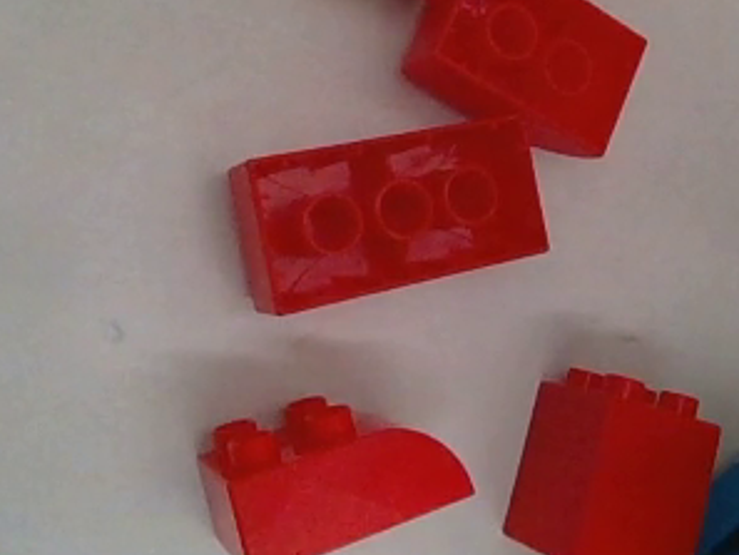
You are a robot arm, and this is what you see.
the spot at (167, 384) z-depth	21 cm
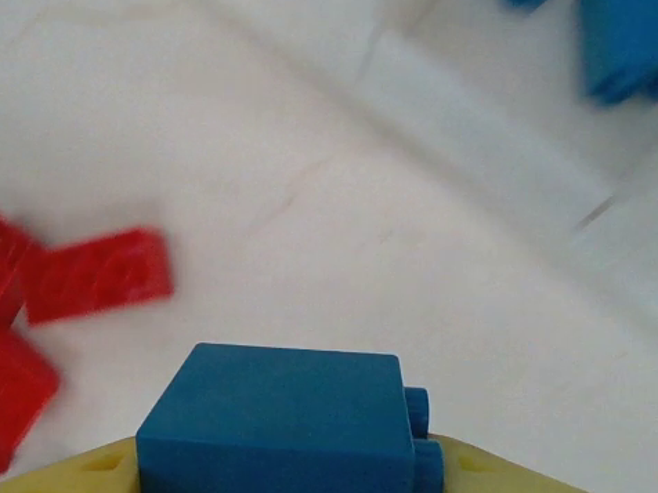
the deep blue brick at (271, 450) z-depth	7 cm
